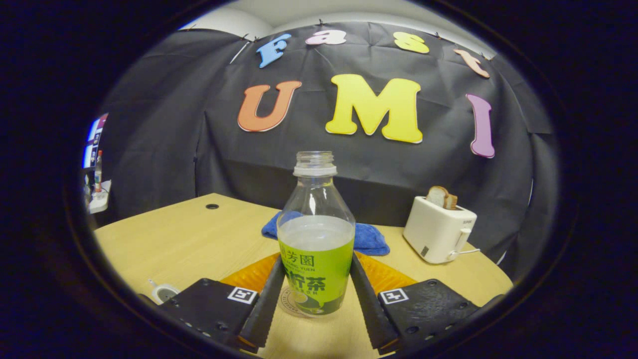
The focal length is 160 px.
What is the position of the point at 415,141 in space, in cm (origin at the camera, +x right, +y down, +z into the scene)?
(31.1, -15.7, 44.2)

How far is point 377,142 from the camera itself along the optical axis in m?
0.48

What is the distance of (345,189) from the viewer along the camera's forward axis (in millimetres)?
522

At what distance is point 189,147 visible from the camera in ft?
2.24

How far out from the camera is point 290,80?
0.59 metres

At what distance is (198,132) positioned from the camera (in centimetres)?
70.9

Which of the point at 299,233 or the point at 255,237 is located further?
the point at 255,237

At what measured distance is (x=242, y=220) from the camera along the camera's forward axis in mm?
466

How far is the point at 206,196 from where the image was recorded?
0.65 meters

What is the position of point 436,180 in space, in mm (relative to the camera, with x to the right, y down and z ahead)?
(383, -12, 427)

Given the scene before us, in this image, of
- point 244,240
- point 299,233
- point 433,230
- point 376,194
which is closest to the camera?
point 299,233

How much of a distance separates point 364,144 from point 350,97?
0.21 m

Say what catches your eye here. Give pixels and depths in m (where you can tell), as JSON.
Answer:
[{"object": "white toaster", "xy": [438, 229], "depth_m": 0.273}, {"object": "blue towel", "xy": [369, 239], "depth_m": 0.366}, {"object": "table", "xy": [189, 239]}, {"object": "teapot", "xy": [163, 292]}, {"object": "water bottle", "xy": [316, 234]}, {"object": "round coaster", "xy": [291, 304]}]

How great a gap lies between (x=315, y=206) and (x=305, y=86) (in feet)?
2.23

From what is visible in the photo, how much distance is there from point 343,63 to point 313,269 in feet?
2.59

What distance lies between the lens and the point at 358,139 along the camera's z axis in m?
0.50

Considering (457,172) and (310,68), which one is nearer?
(457,172)

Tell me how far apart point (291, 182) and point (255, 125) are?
0.35 m
